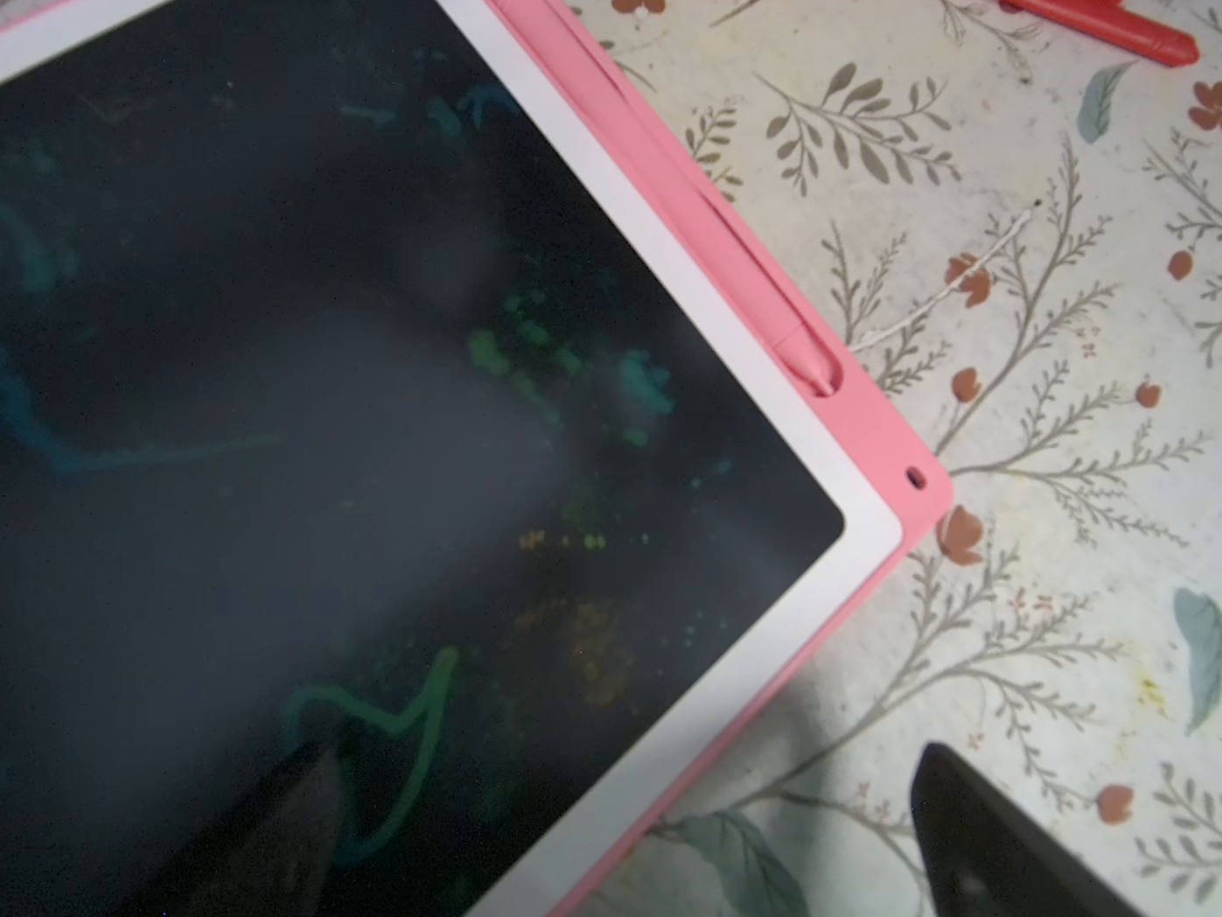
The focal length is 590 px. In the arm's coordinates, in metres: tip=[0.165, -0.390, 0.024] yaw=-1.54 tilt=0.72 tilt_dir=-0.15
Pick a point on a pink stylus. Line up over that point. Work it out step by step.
Pink stylus: pixel (656, 161)
Where the gripper would land: (615, 756)
Error right in the image ≈ 0.009 m
Error up in the image ≈ 0.113 m
Image right, in the arm's axes = (cos(yaw), sin(yaw)) = (cos(-1.54), sin(-1.54)) = (0.031, -1.000)
Image up, in the arm's axes = (-sin(yaw), cos(yaw)) = (1.000, 0.031)
Move = error right × image right + error up × image up = 0.009 × (0.031, -1.000) + 0.113 × (1.000, 0.031) = (0.113, -0.005) m
Goal = tip + move = (0.165, -0.390) + (0.113, -0.005) = (0.278, -0.395) m
Distance to move = √(0.113² + (-0.005)²) = 0.113 m
Already lined up (within 0.02 m)? 0.113 ≥ 0.02, so no
